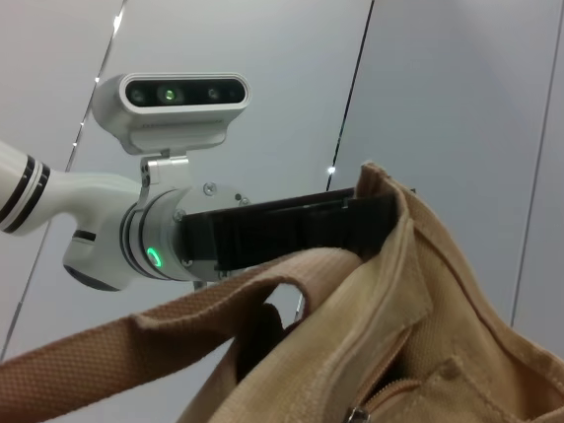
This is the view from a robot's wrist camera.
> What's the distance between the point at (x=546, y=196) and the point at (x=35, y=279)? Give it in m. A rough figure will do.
0.64 m
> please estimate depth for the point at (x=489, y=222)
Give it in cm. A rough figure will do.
71 cm
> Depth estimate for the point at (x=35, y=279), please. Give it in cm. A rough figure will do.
80 cm
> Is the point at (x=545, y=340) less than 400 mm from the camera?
No
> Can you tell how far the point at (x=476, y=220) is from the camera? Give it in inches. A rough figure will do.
29 in
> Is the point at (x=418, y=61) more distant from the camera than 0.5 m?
Yes
